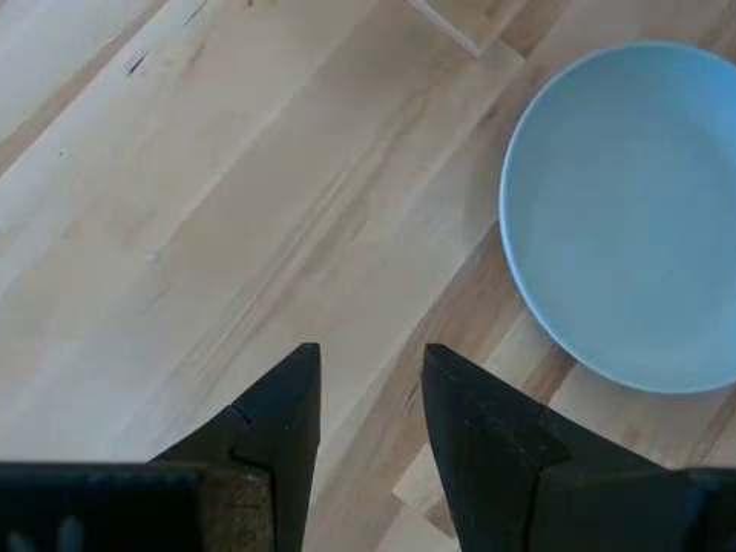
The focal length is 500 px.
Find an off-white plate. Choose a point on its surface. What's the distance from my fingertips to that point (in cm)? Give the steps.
Where the fingertips would meet: pixel (379, 367), depth ≈ 11.0 cm
Off-white plate: pixel (661, 186), depth ≈ 30.1 cm
Ahead = object depth - fingertip depth = 30.1 - 11.0 = 19.1 cm
Right of the fingertips ≈ 19.1 cm
Down from the fingertips ≈ -7.7 cm
Distance = √(ahead² + right² + down²) = √(19.1² + 19.1² + (-7.7)²) = 28.1 cm
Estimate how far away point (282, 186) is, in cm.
27.6
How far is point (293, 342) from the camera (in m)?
0.27
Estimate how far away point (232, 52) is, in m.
0.28
